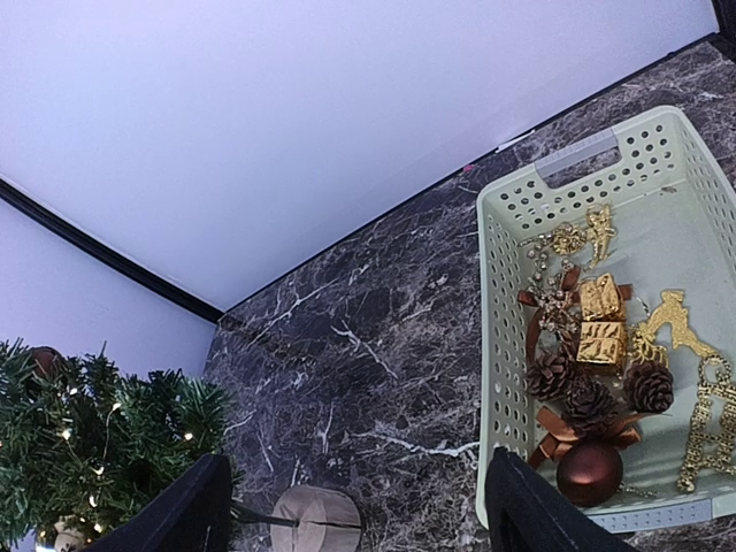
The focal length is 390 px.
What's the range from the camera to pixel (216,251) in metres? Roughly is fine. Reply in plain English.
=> Estimated at 0.79 m.
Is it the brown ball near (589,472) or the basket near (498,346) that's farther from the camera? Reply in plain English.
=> The basket is farther.
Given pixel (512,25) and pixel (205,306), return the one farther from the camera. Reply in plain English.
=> pixel (205,306)
